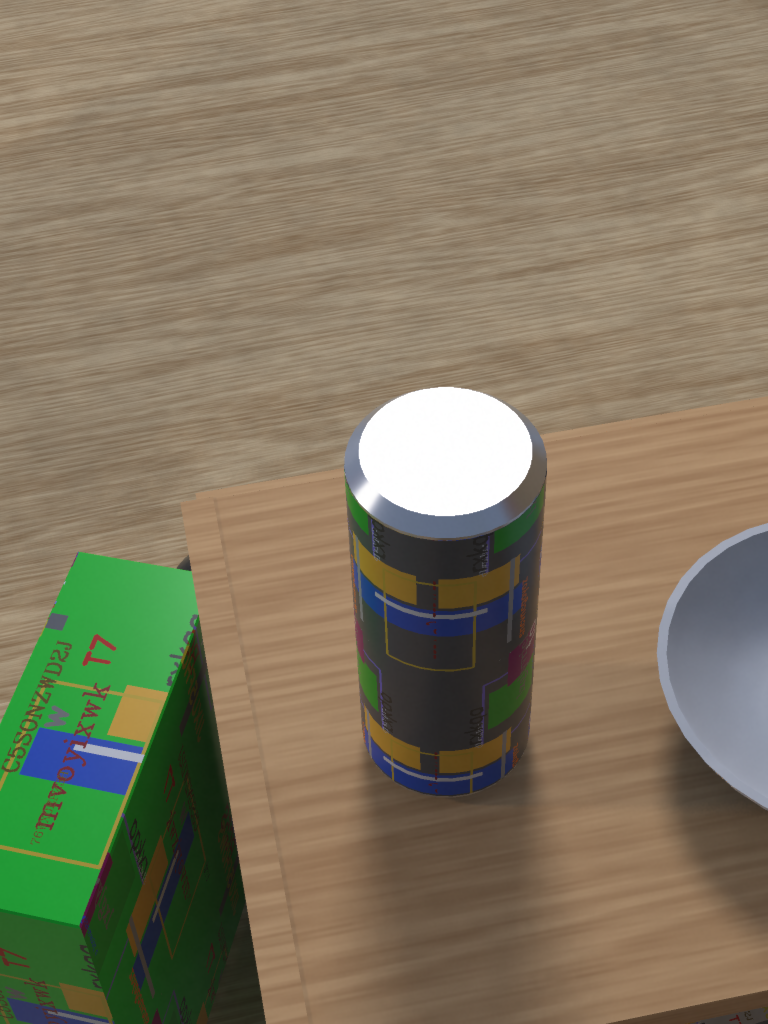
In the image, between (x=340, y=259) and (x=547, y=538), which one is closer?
(x=547, y=538)

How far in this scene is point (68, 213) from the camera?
212.5cm

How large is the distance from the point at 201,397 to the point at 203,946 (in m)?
1.201

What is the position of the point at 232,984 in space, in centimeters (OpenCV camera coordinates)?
(-7.2, 22.3, 80.6)

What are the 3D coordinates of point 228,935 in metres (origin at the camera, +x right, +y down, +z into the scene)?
(-0.074, 0.200, 0.808)

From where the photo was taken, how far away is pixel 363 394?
1908 mm

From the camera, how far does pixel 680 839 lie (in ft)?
1.700

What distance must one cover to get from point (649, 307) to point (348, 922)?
5.113 feet

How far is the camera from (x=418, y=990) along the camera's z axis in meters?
0.489

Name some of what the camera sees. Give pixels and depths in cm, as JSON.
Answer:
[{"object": "can", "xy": [445, 585], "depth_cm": 44.4}]

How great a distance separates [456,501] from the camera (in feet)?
1.416

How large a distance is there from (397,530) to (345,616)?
149mm

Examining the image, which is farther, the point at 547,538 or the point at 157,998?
the point at 157,998

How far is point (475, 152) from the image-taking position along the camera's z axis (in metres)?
2.180

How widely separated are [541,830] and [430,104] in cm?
183.9

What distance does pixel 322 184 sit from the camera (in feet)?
7.046

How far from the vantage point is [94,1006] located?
24.97 inches
